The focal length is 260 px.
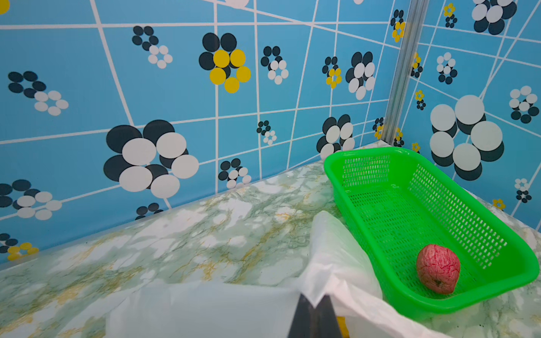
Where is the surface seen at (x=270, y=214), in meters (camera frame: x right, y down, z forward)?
(0.007, 0.091, 0.579)

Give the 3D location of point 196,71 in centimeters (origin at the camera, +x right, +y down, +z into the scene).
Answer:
(-13.8, -18.1, 52.2)

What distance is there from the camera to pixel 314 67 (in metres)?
0.632

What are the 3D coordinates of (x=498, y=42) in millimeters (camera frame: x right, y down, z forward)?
(557, -289, 527)

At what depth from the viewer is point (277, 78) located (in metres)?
0.604

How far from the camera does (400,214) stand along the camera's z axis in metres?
0.557

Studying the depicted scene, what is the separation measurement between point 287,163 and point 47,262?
0.504m

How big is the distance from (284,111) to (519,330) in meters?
0.596

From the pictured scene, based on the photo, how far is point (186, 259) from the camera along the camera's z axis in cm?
49.7

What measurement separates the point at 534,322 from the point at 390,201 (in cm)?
30.9

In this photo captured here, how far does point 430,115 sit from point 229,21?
0.631m

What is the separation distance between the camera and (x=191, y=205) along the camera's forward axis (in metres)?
0.612

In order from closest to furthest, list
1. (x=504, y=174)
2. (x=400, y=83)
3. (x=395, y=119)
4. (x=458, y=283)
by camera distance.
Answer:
(x=458, y=283), (x=504, y=174), (x=400, y=83), (x=395, y=119)

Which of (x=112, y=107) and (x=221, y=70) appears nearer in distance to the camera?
(x=112, y=107)

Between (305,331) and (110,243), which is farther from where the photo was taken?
(110,243)

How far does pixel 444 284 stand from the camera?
38.0cm

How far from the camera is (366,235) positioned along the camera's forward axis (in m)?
0.408

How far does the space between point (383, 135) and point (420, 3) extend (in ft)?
1.312

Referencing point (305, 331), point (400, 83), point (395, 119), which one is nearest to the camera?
point (305, 331)

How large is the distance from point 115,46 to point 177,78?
9.9 centimetres

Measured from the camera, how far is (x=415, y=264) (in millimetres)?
453

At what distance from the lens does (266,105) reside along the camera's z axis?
62.6 cm
